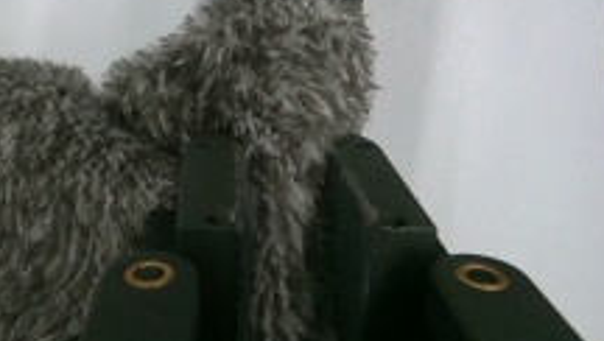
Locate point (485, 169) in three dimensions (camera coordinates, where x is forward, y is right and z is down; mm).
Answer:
(209, 59, -1)

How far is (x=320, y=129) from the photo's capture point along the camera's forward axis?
9.5 cm

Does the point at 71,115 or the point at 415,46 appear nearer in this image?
the point at 71,115

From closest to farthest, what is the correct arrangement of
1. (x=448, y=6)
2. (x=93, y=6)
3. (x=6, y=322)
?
1. (x=6, y=322)
2. (x=93, y=6)
3. (x=448, y=6)

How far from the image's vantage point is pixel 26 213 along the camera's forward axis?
0.093 metres

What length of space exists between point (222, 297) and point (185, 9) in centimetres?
15.0

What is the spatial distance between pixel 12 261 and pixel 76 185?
1.6 cm

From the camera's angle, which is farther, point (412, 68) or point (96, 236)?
point (412, 68)

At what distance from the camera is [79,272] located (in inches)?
3.58

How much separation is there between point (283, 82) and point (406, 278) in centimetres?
3.6

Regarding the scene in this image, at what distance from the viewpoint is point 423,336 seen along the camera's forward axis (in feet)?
0.255

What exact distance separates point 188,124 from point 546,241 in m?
0.149

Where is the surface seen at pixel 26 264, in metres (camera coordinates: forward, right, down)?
(0.092, -0.043, 0.015)

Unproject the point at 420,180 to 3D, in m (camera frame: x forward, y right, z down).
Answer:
(0.204, 0.038, 0.003)

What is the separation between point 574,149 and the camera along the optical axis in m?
0.216

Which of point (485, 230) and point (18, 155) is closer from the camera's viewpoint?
point (18, 155)

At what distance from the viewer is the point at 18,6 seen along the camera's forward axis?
0.638 ft

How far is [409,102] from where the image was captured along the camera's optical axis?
21.0 cm

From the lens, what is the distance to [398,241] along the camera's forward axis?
0.075 m

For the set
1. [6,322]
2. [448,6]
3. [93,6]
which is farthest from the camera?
[448,6]

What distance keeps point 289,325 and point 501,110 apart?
15.3cm

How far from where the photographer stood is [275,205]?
89mm

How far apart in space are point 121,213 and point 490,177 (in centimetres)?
14.6
